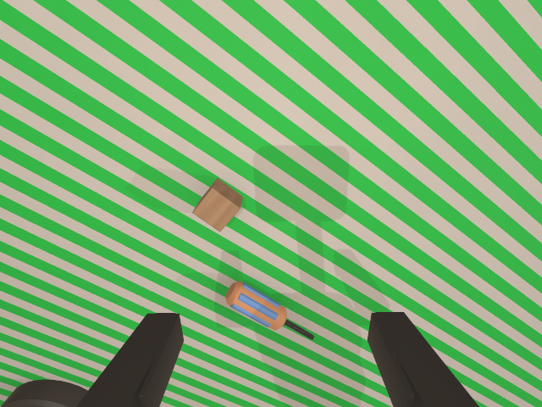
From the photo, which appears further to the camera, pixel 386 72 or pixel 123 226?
pixel 123 226

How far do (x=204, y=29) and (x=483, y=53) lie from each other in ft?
0.500

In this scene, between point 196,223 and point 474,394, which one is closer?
point 196,223

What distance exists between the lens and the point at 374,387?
25.6cm

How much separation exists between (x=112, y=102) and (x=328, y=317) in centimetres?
21.7

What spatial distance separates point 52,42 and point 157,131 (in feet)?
0.219

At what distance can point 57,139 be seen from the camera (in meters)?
0.160

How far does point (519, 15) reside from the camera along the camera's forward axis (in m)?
0.140

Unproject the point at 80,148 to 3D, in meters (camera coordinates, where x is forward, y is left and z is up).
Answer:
(0.163, 0.116, 0.033)

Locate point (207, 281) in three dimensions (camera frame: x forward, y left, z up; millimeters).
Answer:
(203, 48, -59)

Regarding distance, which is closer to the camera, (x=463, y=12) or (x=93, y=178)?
(x=463, y=12)

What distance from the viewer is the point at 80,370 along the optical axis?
0.784ft

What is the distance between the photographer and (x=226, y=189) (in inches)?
6.52

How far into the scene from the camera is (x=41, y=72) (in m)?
0.146

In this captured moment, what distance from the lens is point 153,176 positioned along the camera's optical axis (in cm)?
17.0

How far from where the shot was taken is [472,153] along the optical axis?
168mm

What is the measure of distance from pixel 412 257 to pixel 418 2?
0.520 ft

